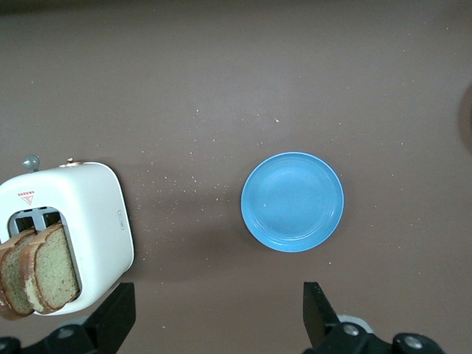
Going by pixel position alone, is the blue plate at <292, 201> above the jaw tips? yes
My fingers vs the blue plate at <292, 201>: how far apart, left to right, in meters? 0.116 metres to the right
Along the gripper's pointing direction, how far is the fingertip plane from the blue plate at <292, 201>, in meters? 0.403 metres
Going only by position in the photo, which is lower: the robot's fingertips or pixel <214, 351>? pixel <214, 351>
